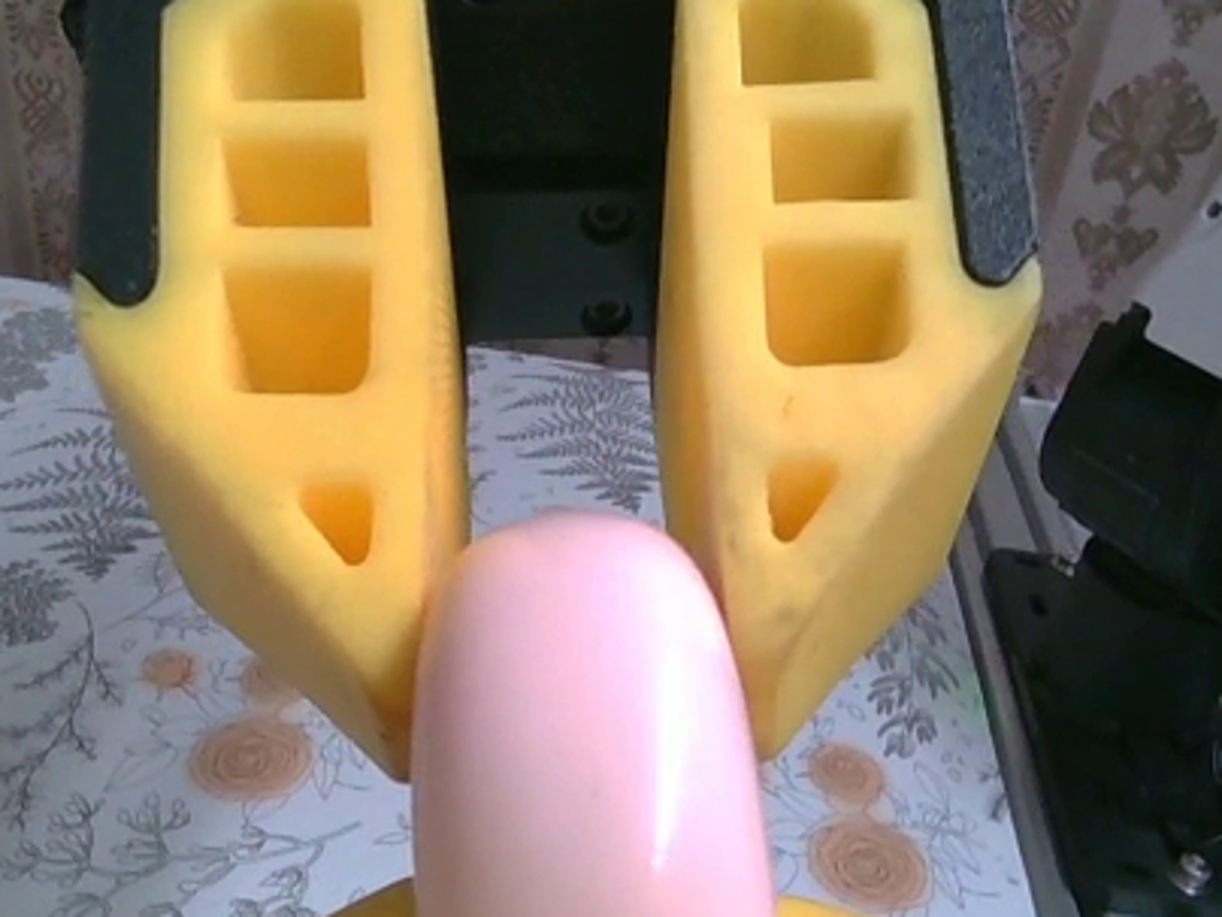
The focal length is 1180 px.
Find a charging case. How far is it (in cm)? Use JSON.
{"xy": [600, 797], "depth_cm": 6.0}
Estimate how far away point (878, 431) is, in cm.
8.0
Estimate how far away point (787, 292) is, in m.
0.088
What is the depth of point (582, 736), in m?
0.061
